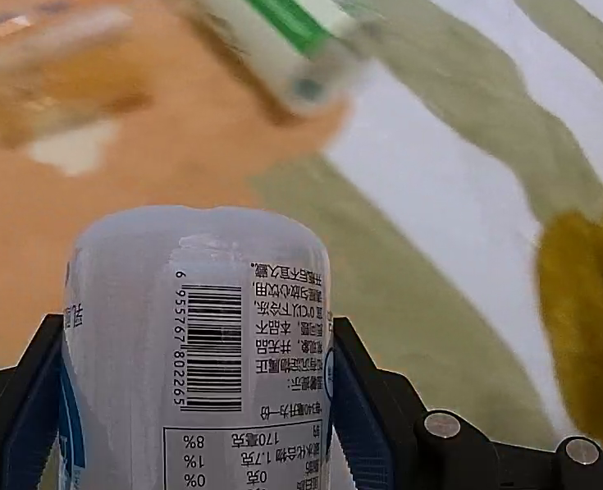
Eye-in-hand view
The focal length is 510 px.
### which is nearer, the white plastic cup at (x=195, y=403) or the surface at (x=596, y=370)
white plastic cup at (x=195, y=403)

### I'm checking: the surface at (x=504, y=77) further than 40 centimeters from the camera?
No.

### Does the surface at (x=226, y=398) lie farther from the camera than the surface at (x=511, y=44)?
No.

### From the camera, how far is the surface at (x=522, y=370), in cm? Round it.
22

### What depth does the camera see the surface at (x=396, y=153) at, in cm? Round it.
25

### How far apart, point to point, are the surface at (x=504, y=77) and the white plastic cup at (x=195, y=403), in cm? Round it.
27

